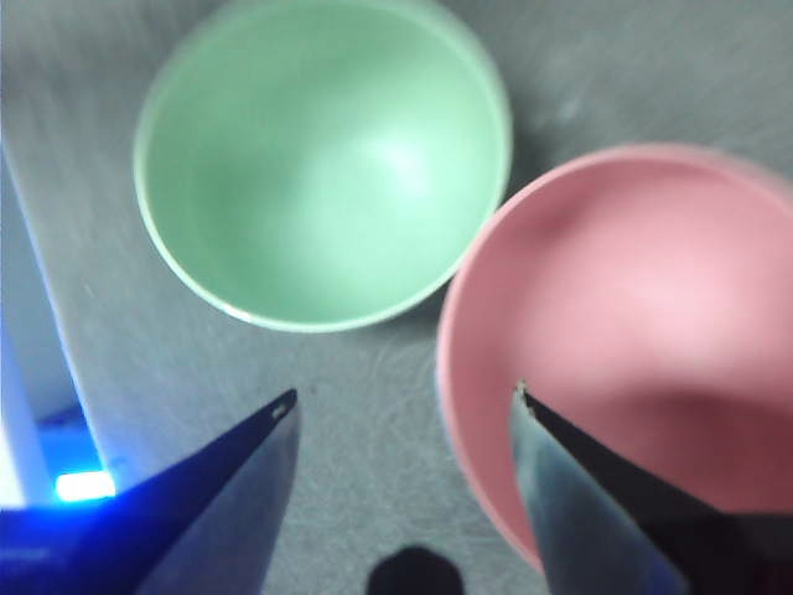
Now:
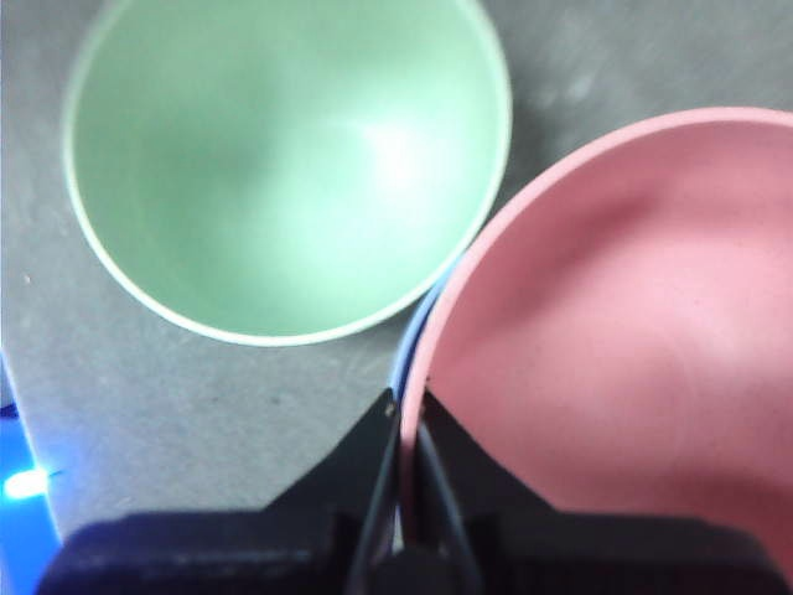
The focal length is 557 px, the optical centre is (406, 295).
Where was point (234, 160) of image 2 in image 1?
[271, 182]
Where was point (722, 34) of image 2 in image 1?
[689, 61]
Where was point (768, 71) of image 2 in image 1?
[731, 91]
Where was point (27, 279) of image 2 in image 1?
[89, 291]
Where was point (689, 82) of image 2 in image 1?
[662, 103]
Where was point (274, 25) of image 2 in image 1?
[306, 66]
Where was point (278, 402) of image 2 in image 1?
[315, 391]
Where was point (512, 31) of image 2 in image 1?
[507, 65]
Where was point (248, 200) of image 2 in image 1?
[283, 215]
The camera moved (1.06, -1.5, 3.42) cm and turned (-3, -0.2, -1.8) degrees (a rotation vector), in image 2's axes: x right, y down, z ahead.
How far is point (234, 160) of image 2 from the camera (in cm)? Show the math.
Match in image 1: (271, 182)
Lens distortion: small
With the camera's turn undone = (271, 182) rotated by (3, 0.2, 1.8) degrees = (276, 147)
Parallax in x = 276 - 234 = 42 px
Pixels from centre = 276 - 406 = -130 px
Depth = (focal length · move right - pixels from centre · move ahead) / parallax = (557 · 1.06 - (-130) · 3.42) / 42 = (590.42 - (-444.6)) / 42 = 1035.02 / 42 = 24.6 cm
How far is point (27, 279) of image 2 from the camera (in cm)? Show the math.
Match in image 1: (89, 291)
Lens distortion: small
With the camera's turn undone = (89, 291) rotated by (3, 0.2, 1.8) degrees = (92, 252)
Parallax in x = 92 - 27 = 65 px
Pixels from centre = 92 - 406 = -314 px
Depth = (focal length · move right - pixels from centre · move ahead) / parallax = (557 · 1.06 - (-314) · 3.42) / 65 = (590.42 - (-1073.88)) / 65 = 1664.3 / 65 = 25.6 cm
